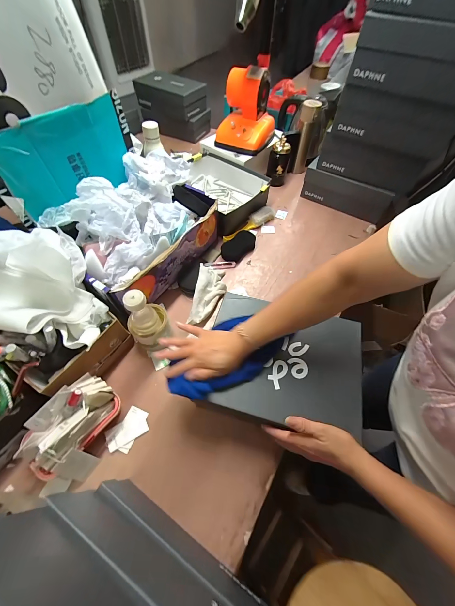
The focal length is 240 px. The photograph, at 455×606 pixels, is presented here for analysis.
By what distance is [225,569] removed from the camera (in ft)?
1.252

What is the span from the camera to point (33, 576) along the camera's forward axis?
0.591ft

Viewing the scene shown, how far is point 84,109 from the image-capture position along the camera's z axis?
0.537 m

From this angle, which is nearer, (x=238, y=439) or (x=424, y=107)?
(x=238, y=439)

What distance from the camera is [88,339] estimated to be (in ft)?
1.533

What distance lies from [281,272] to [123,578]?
0.665 metres

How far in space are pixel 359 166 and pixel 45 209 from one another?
0.892 meters

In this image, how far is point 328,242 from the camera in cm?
80.8

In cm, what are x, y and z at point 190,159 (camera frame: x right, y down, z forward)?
(-14.1, -54.2, 90.8)

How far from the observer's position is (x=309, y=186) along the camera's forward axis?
88.9 centimetres

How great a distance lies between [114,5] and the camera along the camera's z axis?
1.619 metres

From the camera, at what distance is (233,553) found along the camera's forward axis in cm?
39.9

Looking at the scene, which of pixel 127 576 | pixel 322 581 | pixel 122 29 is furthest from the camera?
pixel 122 29

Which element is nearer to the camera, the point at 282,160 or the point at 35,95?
the point at 35,95

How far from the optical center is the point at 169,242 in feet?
1.925

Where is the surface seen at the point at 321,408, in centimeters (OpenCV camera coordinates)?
(18.7, 21.0, 47.7)

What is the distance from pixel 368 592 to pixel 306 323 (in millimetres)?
512

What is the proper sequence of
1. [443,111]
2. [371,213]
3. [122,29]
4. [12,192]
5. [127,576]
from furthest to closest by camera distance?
[122,29]
[371,213]
[443,111]
[12,192]
[127,576]

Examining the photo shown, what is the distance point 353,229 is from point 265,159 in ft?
1.485

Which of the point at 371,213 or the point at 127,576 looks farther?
the point at 371,213

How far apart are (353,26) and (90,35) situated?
1.749 meters

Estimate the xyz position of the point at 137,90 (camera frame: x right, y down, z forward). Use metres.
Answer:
(-0.393, -0.935, 1.054)

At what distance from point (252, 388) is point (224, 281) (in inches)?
12.58
